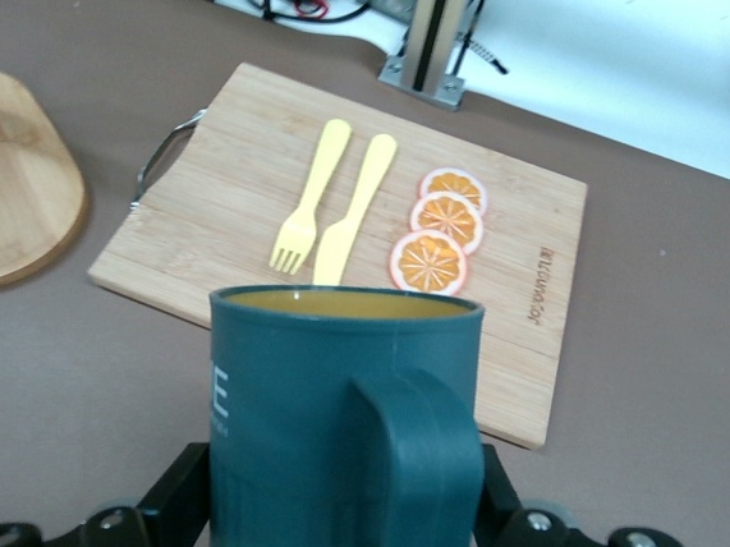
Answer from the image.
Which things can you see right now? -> I can see a mug, a rectangular wooden board with a metal handle, a fork, a knife, three citrus slices, part of a rounded wooden piece, a metal post, some cables and black gripper parts.
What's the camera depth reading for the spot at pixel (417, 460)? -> 9.0 cm
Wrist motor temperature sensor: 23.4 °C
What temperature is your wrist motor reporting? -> 23.4 °C
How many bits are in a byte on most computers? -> Eight bits
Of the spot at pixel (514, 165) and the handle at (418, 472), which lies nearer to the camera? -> the handle at (418, 472)
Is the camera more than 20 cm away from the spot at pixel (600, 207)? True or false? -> true
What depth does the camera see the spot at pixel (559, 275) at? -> 38.2 cm
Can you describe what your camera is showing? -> A teal mug with a yellow inside is held up close in front of a wooden cutting board on a grey-brown surface, with a yellow fork, a yellow knife and three citrus slices on the board.
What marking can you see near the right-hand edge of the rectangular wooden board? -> Small brown lettering
